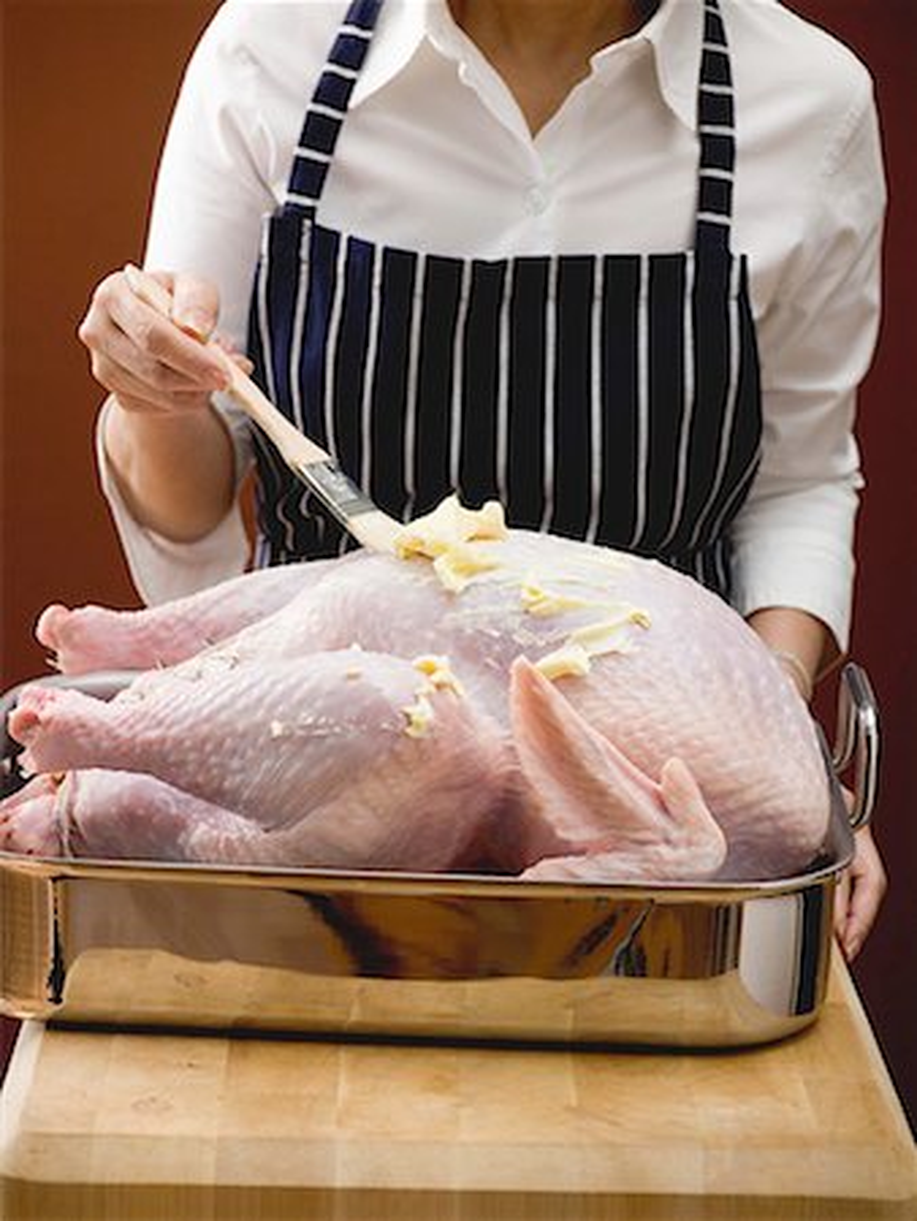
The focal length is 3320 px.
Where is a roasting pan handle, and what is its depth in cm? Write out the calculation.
Location: (858, 742)
Edges: (853, 663), (864, 826)
Size in the image = √((864 - 853)² + (826 - 663)²) = 163 px
Actual size ≈ 11.5 cm
Distance = focal length × actual size / size in the image = 3320 × 11.5 / 163 = 234.2 cm
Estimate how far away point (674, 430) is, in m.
2.870
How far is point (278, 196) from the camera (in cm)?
287.9
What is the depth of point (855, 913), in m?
2.656
